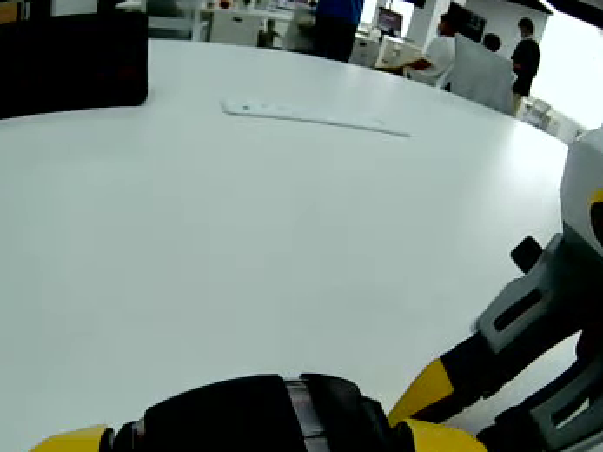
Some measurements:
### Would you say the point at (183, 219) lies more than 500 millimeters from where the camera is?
nope

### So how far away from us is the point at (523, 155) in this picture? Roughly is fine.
around 745 millimeters

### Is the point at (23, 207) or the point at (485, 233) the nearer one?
the point at (23, 207)

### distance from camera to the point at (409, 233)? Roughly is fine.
around 316 millimeters

